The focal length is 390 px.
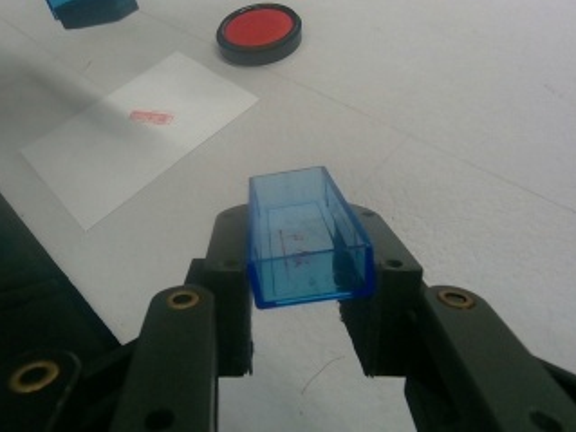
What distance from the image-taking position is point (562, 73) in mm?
267

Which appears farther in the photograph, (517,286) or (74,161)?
(74,161)

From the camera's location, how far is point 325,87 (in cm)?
28.2

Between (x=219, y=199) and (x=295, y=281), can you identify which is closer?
(x=295, y=281)

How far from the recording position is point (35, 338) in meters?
0.198

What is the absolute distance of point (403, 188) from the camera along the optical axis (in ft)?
0.742

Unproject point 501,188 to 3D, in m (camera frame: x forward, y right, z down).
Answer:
(0.221, 0.115, -0.015)

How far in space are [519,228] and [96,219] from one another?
236mm

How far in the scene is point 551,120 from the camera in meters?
0.245

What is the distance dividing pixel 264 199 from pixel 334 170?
11.9cm

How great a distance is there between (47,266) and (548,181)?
0.288 meters

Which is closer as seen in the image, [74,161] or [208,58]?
[74,161]

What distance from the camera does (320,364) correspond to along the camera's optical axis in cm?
17.7

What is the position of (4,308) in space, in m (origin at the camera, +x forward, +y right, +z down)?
(0.207, -0.159, 0.052)

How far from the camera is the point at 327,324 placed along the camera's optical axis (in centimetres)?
18.6

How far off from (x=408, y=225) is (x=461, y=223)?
0.086 ft

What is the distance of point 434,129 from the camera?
25.0cm

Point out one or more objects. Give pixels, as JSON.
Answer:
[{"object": "clear cap", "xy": [307, 239]}]
